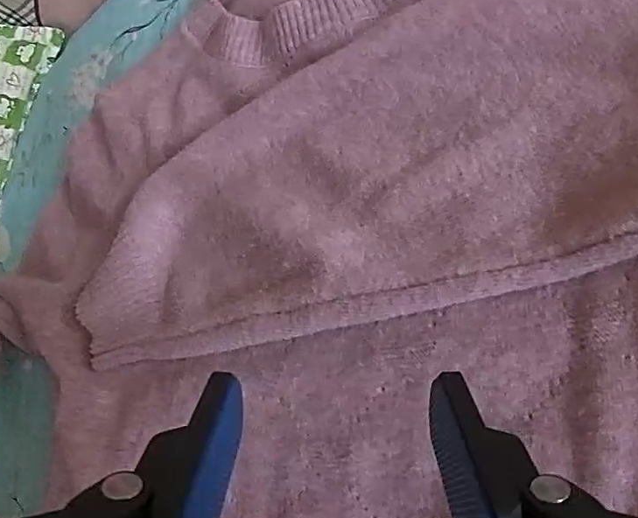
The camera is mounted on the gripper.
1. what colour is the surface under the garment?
It's a teal or turquoise colour.
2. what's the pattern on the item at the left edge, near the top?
green and white printed checks
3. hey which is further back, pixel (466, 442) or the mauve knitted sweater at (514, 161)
The mauve knitted sweater at (514, 161) is the more distant one.
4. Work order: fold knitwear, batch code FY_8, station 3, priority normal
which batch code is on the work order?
FY_8
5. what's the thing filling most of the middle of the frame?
It's a knitted sweater, partly folded over.
